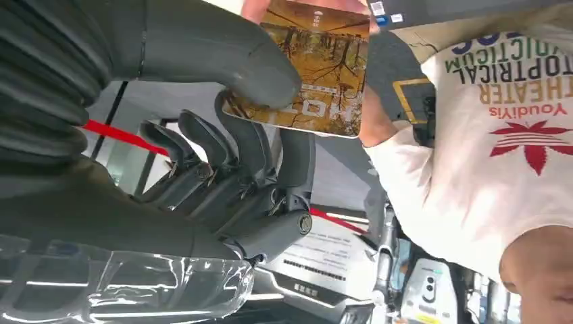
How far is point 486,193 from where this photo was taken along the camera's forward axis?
521 mm

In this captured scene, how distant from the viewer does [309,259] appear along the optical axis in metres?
5.175

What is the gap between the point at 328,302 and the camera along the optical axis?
4886mm

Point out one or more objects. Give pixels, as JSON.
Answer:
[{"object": "orange-brown picture card", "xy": [317, 67]}]

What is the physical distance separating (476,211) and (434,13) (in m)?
0.350

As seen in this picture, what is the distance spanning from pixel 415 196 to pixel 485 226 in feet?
0.429

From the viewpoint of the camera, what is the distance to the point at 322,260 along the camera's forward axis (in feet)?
16.823

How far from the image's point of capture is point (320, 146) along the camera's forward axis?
9.683ft

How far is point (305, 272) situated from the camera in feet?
16.789

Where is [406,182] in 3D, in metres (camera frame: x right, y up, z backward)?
(0.247, -0.038, -0.603)

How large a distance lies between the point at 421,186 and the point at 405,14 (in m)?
0.330

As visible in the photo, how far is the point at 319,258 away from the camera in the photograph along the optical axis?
5151mm

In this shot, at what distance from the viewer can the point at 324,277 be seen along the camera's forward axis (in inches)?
198.08

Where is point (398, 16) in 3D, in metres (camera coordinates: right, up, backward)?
(0.175, 0.233, -0.457)
